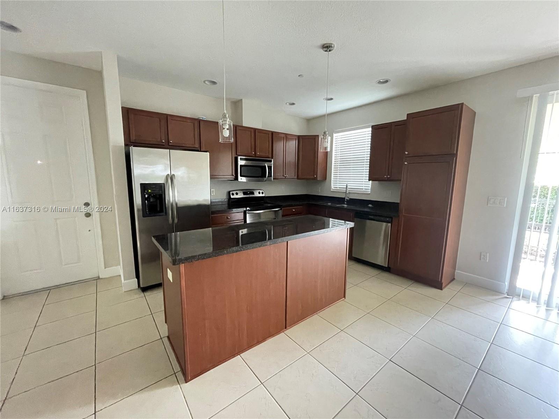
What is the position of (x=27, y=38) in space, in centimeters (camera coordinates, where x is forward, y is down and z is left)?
(217, -168, 248)

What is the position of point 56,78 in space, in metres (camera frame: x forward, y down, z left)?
(2.67, -1.59, 2.71)

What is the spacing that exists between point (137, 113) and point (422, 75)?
378cm

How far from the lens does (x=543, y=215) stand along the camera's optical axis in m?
2.53

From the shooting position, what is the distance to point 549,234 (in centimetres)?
247

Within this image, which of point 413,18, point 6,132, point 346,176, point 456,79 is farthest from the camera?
point 346,176

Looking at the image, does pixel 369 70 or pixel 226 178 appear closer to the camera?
pixel 369 70

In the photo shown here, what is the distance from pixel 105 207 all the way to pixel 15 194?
2.76 feet

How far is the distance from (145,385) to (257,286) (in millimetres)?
1001

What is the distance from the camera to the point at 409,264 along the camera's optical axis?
314 centimetres

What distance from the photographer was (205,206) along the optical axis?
10.3ft

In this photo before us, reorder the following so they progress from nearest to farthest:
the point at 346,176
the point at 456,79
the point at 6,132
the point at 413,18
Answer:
the point at 413,18 < the point at 6,132 < the point at 456,79 < the point at 346,176

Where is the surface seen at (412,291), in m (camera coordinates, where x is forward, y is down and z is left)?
(2.88, 1.07, -1.74)

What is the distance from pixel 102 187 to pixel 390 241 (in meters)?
4.20

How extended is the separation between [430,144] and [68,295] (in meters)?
4.91

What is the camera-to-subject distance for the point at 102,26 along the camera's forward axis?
2010 millimetres

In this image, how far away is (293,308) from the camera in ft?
6.97

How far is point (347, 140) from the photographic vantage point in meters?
4.52

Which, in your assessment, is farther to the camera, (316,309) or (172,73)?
(172,73)

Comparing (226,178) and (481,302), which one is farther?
(226,178)

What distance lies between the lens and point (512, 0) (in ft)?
5.34

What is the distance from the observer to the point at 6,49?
239 centimetres

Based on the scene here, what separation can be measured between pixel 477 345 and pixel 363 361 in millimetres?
1089
